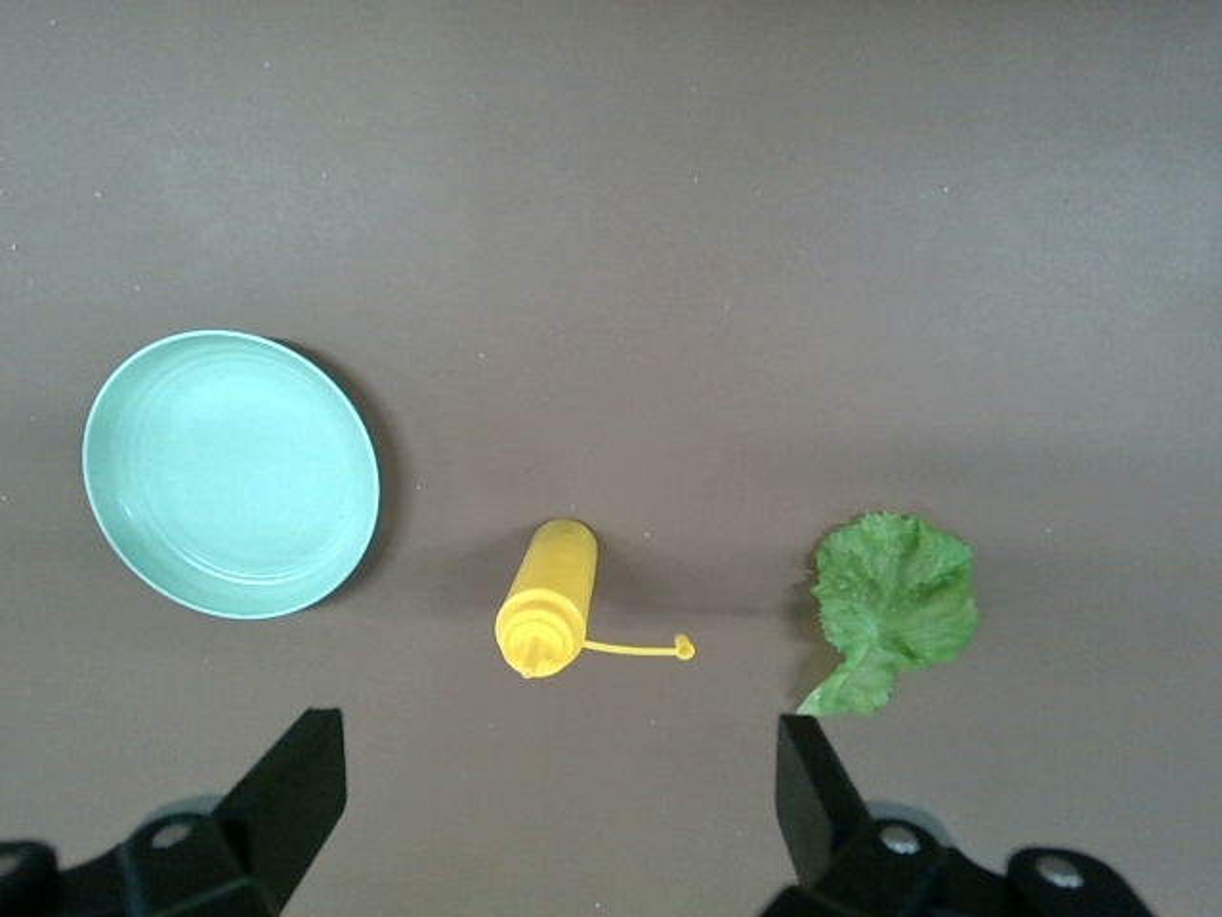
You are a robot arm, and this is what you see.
[request] Distance of the yellow squeeze bottle seen at (545,612) from the lens in cm?
[reply] roughly 37.5 centimeters
[request] What's the z-distance of the lettuce seen at (892,591) from the camera in cm?
[reply] roughly 51.6 centimeters
[request] Does the mint-green plate seen at (226,457) fit in 13 centimeters of space side to side?
[reply] no
